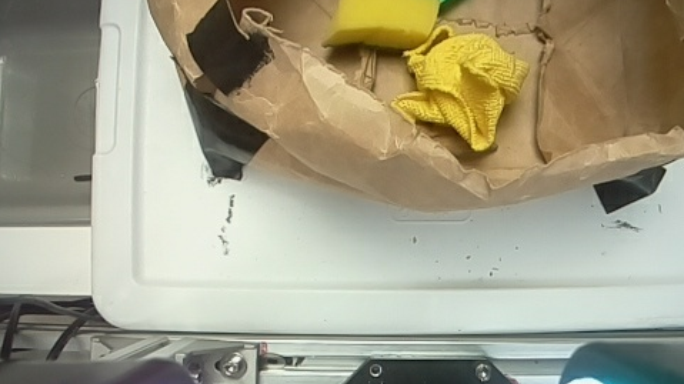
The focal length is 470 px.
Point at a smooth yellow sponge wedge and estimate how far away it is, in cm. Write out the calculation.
Location: (380, 12)
Opposite edges: (338, 2), (429, 36)
Apparent span = √((429 − 338)² + (36 − 2)²) = 97 px
Real span ≈ 5.4 cm
Depth = focal length × real span / apparent span = 470 × 5.4 / 97 = 26.2 cm
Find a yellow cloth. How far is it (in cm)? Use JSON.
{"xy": [464, 89], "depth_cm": 23.9}
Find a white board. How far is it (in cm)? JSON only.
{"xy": [430, 244], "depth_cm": 28.4}
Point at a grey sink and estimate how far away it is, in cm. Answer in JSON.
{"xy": [16, 117], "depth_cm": 36.2}
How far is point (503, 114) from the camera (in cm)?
28.4
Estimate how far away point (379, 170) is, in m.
0.172
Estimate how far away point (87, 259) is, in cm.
29.6
